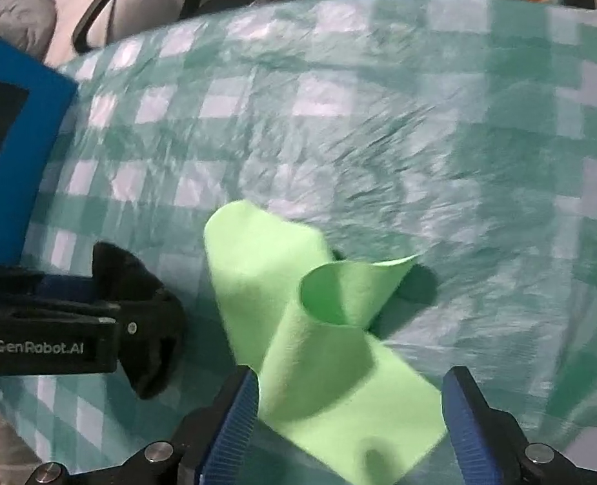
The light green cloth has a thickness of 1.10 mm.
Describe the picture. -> A rumpled light green cloth lies on a checked table covering, with gripper fingers at the bottom edge and another black device at the left.
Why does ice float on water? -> Ice floats because it is less dense than liquid water.
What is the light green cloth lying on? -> A checked tablecloth.
How much is the distance from pixel (324, 27) to the spot near (150, 368), in centimeters? Tell me briefly. -> Straight-line distance, pixel (324, 27) to the spot near (150, 368): 22.0 centimetres.
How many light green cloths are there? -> There is one light green cloth.
what's the gap in depth from the spot near (150, 368) to pixel (324, 27)
In centimeters, please. Use a full sentence. -> Seen from the camera, pixel (324, 27) lies further off than the spot near (150, 368) by about 3.8 centimetres.
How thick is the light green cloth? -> The light green cloth is 1.10 mm thick.
